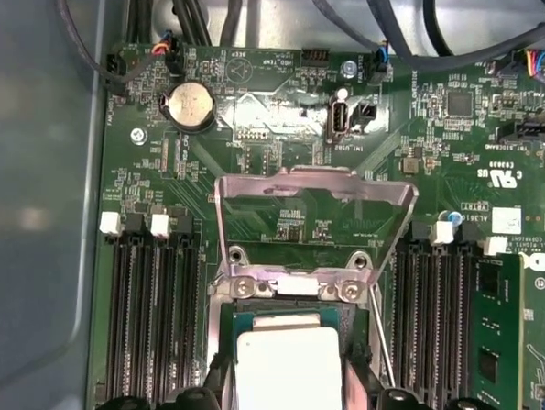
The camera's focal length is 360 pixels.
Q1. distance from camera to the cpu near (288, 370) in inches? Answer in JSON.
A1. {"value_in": 5.5}

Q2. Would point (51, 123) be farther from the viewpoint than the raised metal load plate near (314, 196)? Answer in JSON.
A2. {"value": false}

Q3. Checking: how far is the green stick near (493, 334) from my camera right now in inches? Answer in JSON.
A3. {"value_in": 5.6}

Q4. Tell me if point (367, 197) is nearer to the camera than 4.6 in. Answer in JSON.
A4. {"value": false}

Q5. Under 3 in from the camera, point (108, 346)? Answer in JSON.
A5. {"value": false}

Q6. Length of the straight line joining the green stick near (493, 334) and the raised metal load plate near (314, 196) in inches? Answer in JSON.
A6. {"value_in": 3.6}

